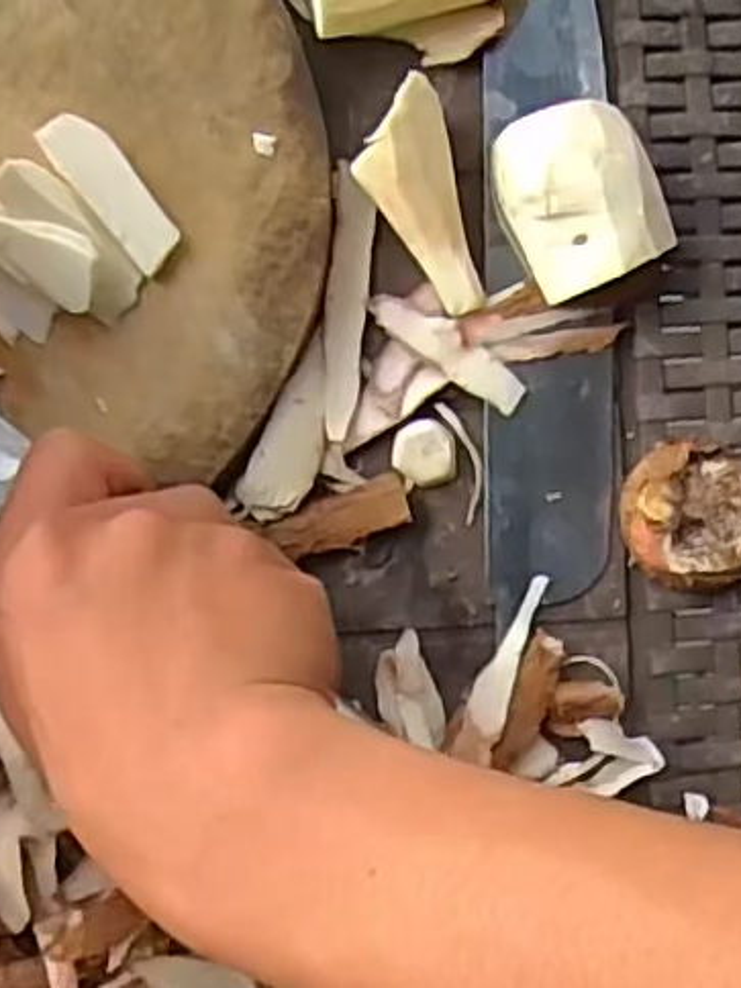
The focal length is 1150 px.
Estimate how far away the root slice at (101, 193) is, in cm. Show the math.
Endpoints: (52, 117), (169, 257)
True size ≈ 5.0 cm
Apparent size = √((169 − 52)² + (257 − 117)²) = 182 px
Depth = focal length × true size ÷ apparent size = 1150 × 5.0 ÷ 182 = 31.6 cm
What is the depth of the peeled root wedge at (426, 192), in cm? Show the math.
Endpoints: (410, 71), (465, 313)
True size ≈ 6.9 cm
Apparent size = √((465 − 410)² + (313 − 71)²) = 248 px
Depth = focal length × true size ÷ apparent size = 1150 × 6.9 ÷ 248 = 32.0 cm
